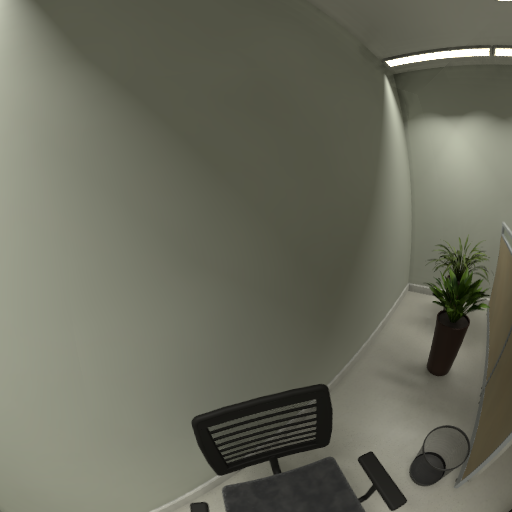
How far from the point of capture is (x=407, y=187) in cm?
209.6

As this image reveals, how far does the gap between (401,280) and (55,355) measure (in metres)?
2.781

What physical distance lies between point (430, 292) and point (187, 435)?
284.6 centimetres

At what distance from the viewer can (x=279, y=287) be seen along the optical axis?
0.937 m

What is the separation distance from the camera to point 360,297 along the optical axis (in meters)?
1.500

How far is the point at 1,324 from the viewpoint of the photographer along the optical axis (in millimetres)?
324

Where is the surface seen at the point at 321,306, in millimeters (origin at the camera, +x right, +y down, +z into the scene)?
(334, 258, 1169)

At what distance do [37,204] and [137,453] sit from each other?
0.867 meters

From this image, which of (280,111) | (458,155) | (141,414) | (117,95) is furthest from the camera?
(458,155)

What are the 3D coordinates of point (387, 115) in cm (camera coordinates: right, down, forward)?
(115.5, -123.5, 162.4)

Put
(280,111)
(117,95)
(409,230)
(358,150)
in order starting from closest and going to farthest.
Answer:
(117,95) → (280,111) → (358,150) → (409,230)

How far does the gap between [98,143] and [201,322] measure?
23.42 inches

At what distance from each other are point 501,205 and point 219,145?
266.7 centimetres

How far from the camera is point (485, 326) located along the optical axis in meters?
1.498

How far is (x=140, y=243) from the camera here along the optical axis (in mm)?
569

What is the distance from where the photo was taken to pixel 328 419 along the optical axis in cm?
62.3

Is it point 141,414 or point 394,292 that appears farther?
point 394,292

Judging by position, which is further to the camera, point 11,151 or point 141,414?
point 141,414

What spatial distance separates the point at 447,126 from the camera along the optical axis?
5.353ft

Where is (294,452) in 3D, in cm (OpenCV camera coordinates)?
(14.5, 73.7, 67.6)

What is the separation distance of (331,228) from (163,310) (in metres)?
0.861

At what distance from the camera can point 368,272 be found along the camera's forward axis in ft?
5.035

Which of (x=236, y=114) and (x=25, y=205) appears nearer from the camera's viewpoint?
(x=25, y=205)
